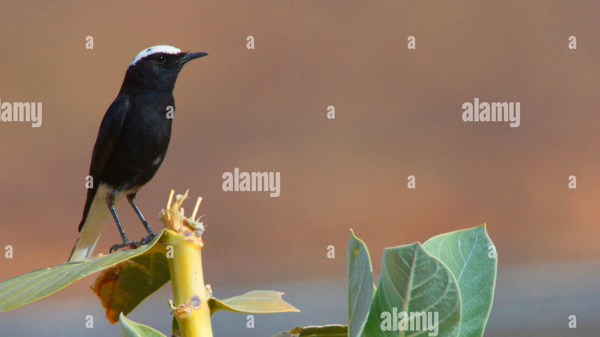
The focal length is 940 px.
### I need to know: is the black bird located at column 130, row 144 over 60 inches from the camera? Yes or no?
No

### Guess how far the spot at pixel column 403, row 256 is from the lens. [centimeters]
32.3 centimeters

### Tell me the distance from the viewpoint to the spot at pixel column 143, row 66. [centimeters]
64.1 centimeters

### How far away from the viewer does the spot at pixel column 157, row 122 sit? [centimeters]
63.2 centimeters

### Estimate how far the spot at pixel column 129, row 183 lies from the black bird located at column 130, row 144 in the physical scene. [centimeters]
2.6 centimeters

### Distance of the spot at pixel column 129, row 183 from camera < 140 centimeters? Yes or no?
Yes

